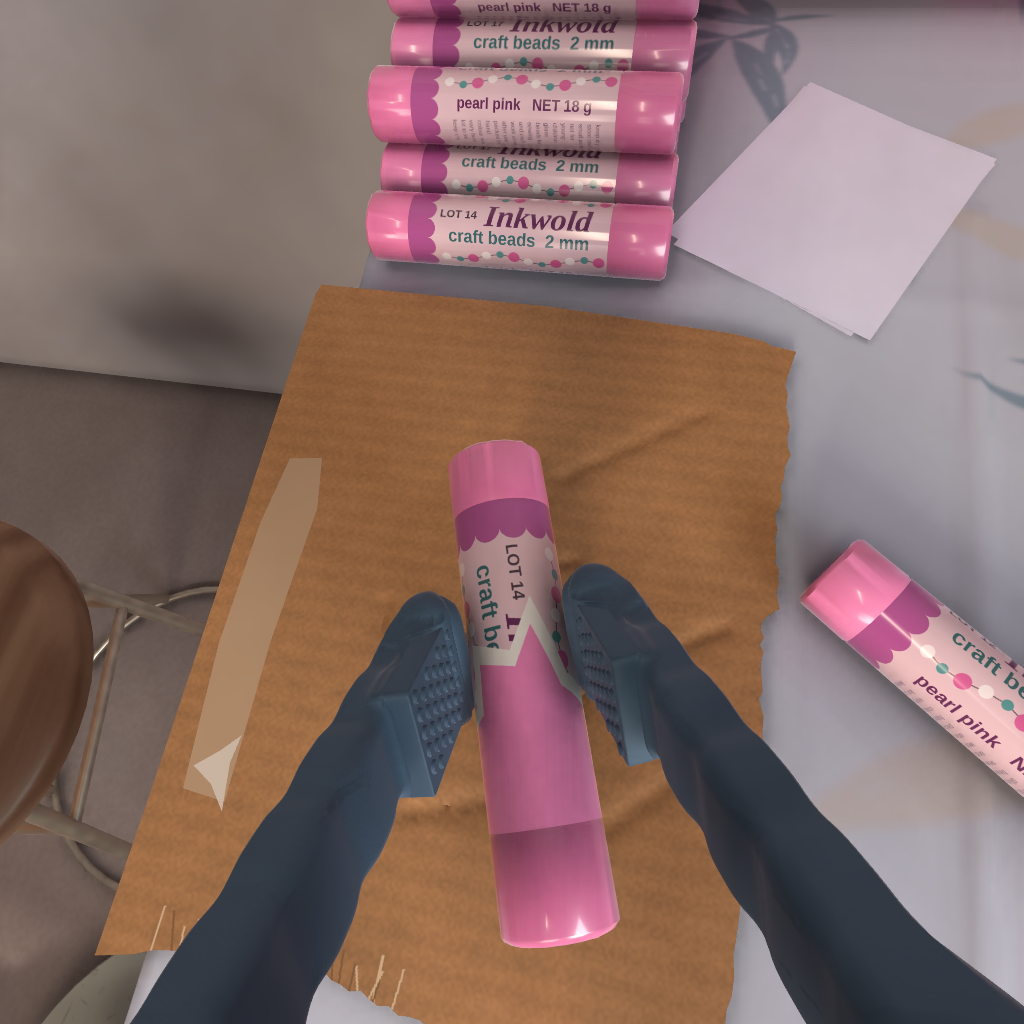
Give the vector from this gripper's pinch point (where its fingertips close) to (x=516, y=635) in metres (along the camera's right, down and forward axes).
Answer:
(-0.001, -0.003, -0.012)

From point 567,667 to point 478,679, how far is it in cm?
2.1

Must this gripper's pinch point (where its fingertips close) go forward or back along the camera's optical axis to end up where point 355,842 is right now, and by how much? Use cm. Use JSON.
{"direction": "back", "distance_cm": 5.6}

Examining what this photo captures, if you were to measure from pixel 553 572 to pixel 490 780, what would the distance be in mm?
51

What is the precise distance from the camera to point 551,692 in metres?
0.158

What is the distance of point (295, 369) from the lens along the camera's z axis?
269mm

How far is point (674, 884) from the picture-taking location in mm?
191

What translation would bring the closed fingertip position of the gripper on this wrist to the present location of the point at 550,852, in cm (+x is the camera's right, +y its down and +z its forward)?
(0.6, 3.9, -3.0)

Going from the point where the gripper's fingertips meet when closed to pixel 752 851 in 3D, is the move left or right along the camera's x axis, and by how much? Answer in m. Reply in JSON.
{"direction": "right", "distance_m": 0.030}

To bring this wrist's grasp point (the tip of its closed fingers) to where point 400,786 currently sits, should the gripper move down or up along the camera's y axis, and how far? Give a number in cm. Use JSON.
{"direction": "down", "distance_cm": 2.3}

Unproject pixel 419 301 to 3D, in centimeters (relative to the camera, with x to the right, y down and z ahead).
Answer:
(-3.6, -8.3, 27.4)

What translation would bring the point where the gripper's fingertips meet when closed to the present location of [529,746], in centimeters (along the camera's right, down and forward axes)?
(0.2, 2.0, -2.2)

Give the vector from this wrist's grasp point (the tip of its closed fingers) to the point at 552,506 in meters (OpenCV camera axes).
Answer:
(0.012, -0.033, 0.062)

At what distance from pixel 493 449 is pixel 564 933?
11.0cm

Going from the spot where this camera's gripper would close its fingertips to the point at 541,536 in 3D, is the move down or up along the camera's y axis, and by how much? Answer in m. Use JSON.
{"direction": "up", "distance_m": 0.025}

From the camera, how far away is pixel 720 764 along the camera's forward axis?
0.336 feet

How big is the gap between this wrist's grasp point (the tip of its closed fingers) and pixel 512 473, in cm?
4.2

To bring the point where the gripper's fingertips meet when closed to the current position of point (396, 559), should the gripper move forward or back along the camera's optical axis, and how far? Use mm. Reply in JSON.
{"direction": "forward", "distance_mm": 61}

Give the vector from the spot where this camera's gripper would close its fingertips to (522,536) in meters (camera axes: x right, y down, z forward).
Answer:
(0.001, -0.025, -0.002)

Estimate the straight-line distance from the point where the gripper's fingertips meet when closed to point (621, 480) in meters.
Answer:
0.083
